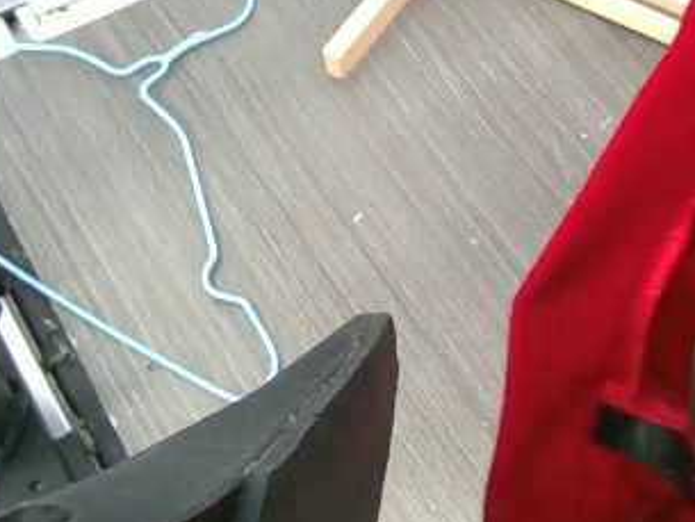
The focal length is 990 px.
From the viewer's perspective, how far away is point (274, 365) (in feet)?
1.82

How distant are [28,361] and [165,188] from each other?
0.402 feet

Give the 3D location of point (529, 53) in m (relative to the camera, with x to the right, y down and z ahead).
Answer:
(0.120, -0.137, 0.637)

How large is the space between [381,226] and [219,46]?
172 millimetres

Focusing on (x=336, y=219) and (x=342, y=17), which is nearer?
(x=336, y=219)

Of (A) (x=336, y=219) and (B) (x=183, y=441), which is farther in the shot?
(A) (x=336, y=219)

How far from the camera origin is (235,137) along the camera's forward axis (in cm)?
62.9

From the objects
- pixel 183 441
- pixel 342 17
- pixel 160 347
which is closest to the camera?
pixel 183 441

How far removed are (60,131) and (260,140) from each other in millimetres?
121

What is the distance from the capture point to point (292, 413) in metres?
0.11

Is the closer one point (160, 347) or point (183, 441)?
point (183, 441)

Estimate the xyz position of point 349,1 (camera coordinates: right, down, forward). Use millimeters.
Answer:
(4, -175, 671)

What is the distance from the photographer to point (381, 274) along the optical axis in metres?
0.58

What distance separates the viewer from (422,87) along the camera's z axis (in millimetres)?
632

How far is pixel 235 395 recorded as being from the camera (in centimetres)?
55.4

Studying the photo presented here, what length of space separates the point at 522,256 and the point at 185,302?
0.627 ft

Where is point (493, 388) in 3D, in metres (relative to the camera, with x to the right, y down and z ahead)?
(0.081, 0.070, 0.538)

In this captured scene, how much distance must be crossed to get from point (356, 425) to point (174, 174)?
51.4cm

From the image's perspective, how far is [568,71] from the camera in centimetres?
62.6

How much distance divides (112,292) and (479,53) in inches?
10.53

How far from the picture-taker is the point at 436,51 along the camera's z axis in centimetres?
64.4

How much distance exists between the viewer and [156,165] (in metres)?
0.63

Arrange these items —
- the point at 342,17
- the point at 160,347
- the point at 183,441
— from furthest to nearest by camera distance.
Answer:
the point at 342,17, the point at 160,347, the point at 183,441
